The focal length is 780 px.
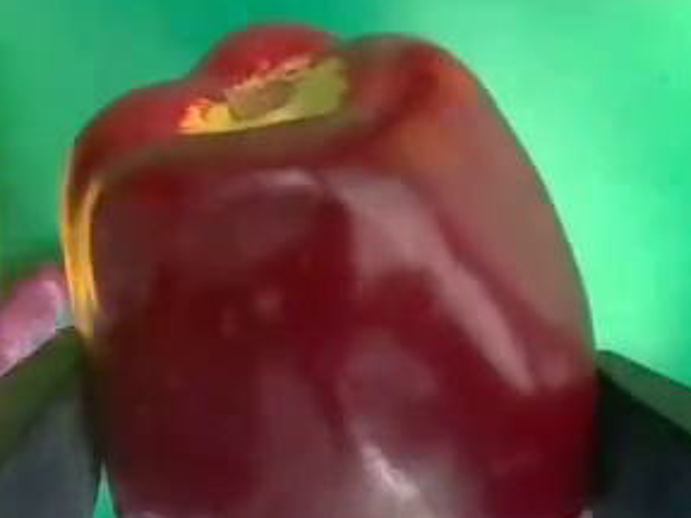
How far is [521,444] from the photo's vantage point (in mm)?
85

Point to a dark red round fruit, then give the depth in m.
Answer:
(322,353), 0.075 m

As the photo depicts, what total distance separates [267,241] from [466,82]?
30 millimetres

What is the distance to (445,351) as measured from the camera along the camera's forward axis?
78mm

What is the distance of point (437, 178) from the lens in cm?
7.7

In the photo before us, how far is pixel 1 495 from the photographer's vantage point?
66 millimetres

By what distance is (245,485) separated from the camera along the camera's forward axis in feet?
0.27

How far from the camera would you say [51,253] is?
0.623 feet

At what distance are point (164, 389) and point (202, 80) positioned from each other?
0.120 ft

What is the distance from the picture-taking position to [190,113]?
8.7 centimetres

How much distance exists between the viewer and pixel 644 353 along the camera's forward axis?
8.82 inches

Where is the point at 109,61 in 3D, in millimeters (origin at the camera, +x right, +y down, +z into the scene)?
(-51, -42, 163)

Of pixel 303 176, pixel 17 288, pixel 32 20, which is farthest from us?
pixel 17 288

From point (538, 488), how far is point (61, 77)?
13.0 centimetres

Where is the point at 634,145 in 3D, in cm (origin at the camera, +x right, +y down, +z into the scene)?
(6.7, -2.7, 18.5)

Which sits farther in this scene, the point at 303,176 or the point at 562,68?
the point at 562,68

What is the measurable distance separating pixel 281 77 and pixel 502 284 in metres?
0.03

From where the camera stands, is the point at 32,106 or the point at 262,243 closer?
the point at 262,243
